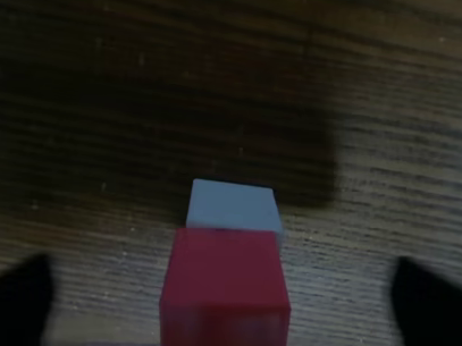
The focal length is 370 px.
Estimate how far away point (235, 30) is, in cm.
10.5
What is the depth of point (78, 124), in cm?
11.4
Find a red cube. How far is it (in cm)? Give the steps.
Location: (225, 283)
Edges: (164, 287), (285, 287)
Apparent span = 285 − 164 = 121 px
Real span ≈ 2.8 cm
Depth = focal length × real span ÷ apparent span = 370 × 2.8 ÷ 121 = 8.6 cm
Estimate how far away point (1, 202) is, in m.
0.122
